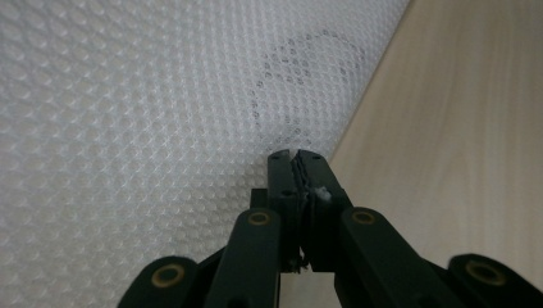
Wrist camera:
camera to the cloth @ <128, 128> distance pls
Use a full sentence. The cloth @ <128, 128> is at a depth of 93 mm.
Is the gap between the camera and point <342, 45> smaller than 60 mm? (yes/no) No
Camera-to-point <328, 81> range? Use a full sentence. In camera coordinates, point <328, 81> has a depth of 130 mm.
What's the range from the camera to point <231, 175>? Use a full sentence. In camera coordinates, point <231, 175> has a depth of 110 mm.
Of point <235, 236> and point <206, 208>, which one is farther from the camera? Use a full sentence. Measured from the camera, the farther of point <206, 208> and point <235, 236> is point <206, 208>.
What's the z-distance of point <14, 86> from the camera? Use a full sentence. From the viewpoint of this photo, point <14, 86> is 80 mm away.
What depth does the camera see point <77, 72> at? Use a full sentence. As far as I can tell, point <77, 72> is 87 mm from the camera.
